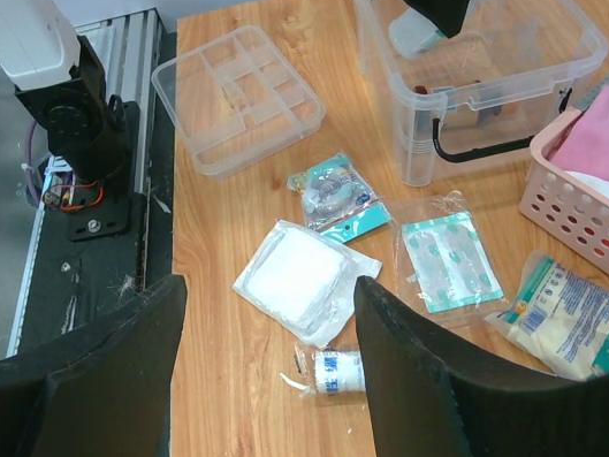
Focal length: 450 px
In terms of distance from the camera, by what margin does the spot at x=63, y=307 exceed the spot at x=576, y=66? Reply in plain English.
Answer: Along the optical axis, the spot at x=63, y=307 lies beyond the spot at x=576, y=66 by 8.9 cm.
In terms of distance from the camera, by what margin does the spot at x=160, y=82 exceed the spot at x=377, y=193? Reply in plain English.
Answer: Along the optical axis, the spot at x=160, y=82 lies beyond the spot at x=377, y=193 by 11.9 cm.
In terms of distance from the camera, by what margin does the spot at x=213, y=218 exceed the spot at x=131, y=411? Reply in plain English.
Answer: Along the optical axis, the spot at x=213, y=218 lies beyond the spot at x=131, y=411 by 37.0 cm.
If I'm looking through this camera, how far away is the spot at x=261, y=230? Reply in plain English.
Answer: The camera sees the spot at x=261, y=230 at a depth of 45.2 cm.
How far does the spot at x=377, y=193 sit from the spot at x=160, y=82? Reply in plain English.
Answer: The distance of the spot at x=160, y=82 from the spot at x=377, y=193 is about 32.5 cm.
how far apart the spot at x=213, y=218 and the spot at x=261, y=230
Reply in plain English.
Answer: The estimated distance from the spot at x=261, y=230 to the spot at x=213, y=218 is 5.7 cm.
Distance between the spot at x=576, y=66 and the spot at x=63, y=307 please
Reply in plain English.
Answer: From the spot at x=576, y=66 to the spot at x=63, y=307 it is 49.8 cm.
